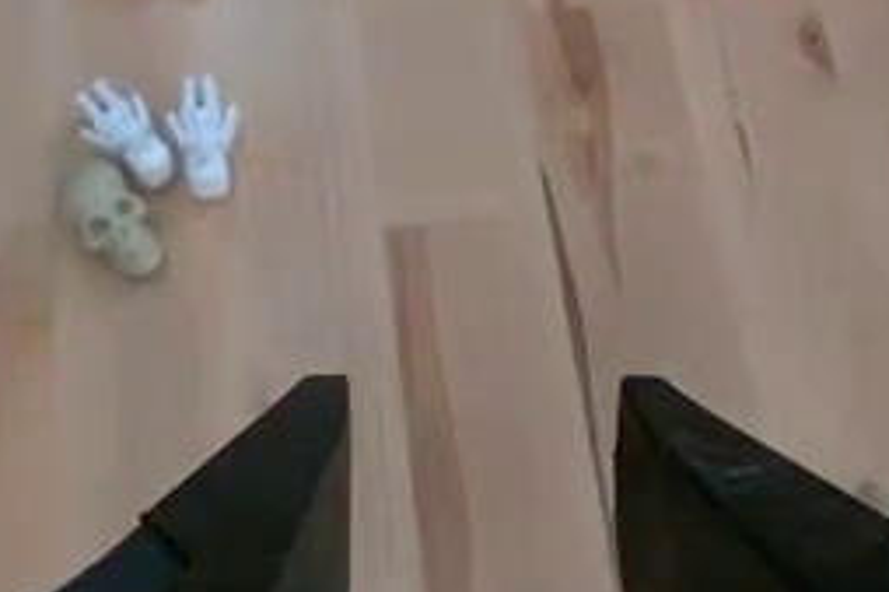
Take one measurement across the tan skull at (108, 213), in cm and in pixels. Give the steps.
Actual span ≈ 3.2 cm
Edge pixels: (85, 167), (141, 279)
Apparent span = √((141 - 85)² + (279 - 167)²) = 125 px
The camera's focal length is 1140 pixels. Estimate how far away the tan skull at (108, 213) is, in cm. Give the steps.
Depth = focal length · actual span / apparent span = 1140 · 3.2 / 125 = 29.2 cm
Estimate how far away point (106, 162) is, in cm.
31.0
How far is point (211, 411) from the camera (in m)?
0.28
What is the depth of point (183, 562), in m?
0.07
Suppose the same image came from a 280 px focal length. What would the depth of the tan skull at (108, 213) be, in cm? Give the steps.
Depth = focal length · actual span / apparent span = 280 · 3.2 / 125 = 7.2 cm
